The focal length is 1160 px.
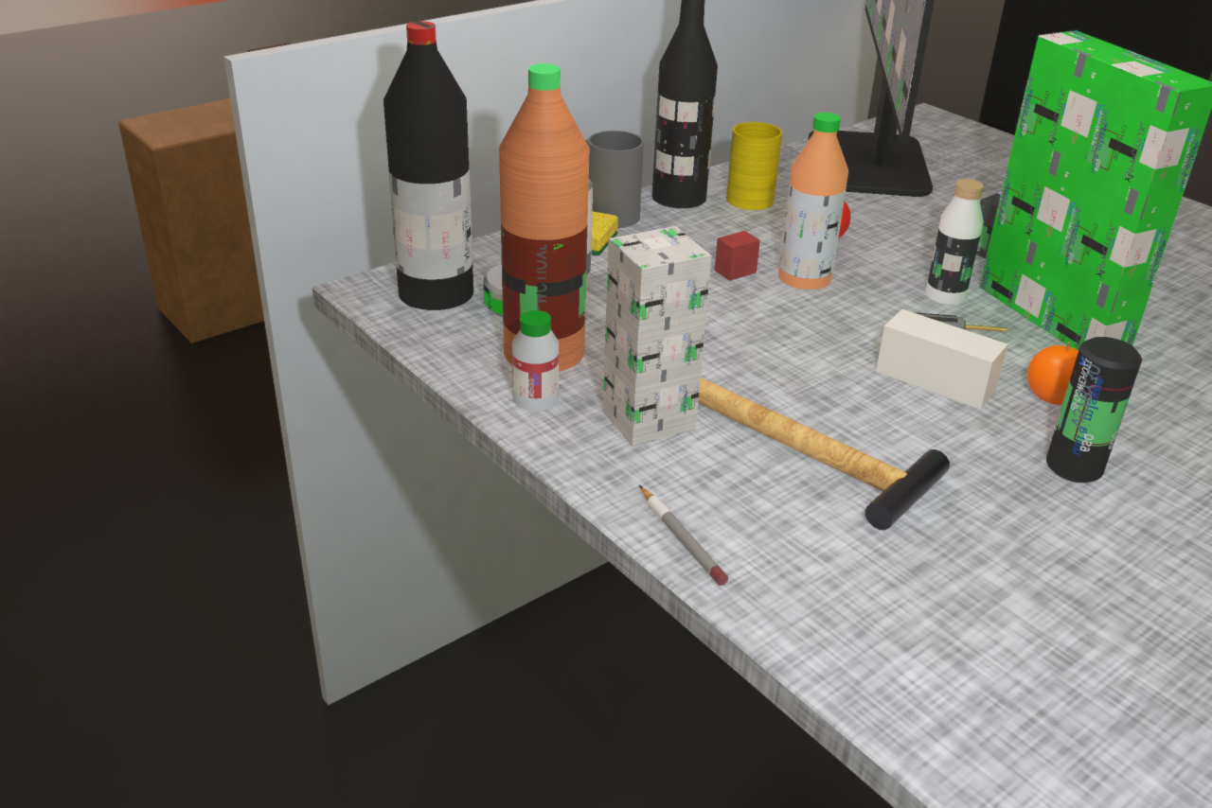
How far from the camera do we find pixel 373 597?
1856 millimetres

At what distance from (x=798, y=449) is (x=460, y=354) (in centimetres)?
38.2

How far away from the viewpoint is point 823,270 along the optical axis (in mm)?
1393

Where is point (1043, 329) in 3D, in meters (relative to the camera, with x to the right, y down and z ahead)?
(0.503, -0.085, 1.339)

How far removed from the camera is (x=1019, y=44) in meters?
4.051

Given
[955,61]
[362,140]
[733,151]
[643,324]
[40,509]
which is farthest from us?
[955,61]

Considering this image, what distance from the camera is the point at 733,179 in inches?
62.24

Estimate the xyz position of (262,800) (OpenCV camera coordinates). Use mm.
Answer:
(-516, 597, 1749)

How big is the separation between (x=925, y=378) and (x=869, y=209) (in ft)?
1.485

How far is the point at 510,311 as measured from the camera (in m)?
1.207

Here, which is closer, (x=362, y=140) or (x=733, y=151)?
(x=362, y=140)

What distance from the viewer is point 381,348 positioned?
127.3cm

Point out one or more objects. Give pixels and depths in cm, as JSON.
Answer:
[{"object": "block", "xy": [737, 255], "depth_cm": 140.0}, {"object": "bottle", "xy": [544, 217], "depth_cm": 113.1}]

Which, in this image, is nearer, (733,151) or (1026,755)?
(1026,755)

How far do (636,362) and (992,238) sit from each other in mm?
553

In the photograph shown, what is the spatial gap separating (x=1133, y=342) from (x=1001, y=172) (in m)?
0.513

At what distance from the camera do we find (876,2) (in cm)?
175.9

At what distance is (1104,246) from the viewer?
1232 mm
